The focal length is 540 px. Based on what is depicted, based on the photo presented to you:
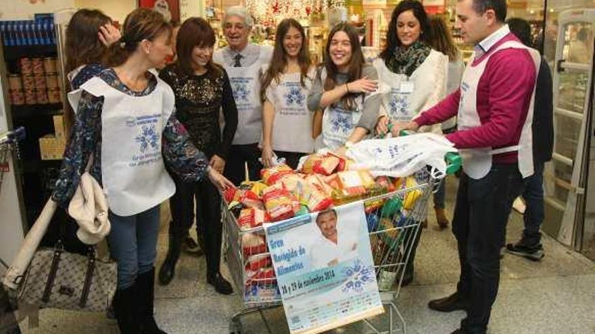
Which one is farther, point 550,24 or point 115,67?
point 550,24

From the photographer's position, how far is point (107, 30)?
2.50 metres

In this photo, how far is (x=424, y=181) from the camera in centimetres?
219

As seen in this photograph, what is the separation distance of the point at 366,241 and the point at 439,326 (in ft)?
3.27

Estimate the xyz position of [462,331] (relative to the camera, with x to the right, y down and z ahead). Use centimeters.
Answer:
(79, 78, 258)

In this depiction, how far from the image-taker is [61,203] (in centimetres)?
210

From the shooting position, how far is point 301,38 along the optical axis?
306cm

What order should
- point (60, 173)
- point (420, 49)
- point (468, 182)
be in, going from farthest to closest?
point (420, 49) > point (468, 182) > point (60, 173)

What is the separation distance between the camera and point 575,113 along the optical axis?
367 centimetres

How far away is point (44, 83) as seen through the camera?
3383 millimetres

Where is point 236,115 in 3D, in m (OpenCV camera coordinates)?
(-0.34, -0.29, 3.04)

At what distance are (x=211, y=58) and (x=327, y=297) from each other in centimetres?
150

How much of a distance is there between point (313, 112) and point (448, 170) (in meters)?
1.08

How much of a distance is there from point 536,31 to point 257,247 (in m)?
3.51

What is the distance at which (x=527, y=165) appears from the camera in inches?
91.5

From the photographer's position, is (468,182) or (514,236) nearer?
(468,182)

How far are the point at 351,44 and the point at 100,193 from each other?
144cm

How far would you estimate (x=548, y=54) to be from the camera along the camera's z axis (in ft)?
13.0

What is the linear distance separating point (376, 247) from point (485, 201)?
563 mm

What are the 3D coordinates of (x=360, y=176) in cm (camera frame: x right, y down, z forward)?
(24, 4, 209)

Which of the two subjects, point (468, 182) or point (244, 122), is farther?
point (244, 122)

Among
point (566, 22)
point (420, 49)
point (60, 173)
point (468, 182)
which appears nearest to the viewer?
point (60, 173)

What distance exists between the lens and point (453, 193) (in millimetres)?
4891
